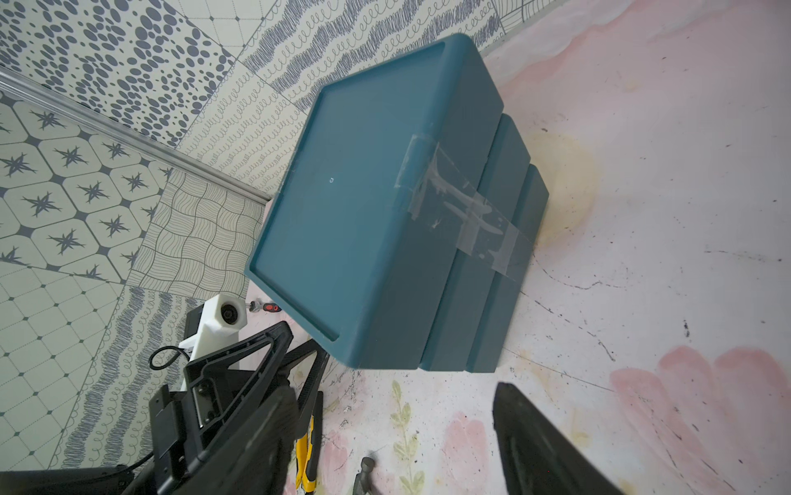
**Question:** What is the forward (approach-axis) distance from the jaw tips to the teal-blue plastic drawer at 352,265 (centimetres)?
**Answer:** About 9 cm, forward only.

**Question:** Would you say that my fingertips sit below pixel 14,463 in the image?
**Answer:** No.

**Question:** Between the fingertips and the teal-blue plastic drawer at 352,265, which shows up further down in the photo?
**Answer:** The fingertips are further down in the photo.

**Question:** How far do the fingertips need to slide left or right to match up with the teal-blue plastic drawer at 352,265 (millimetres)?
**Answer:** Roughly 26 mm left.

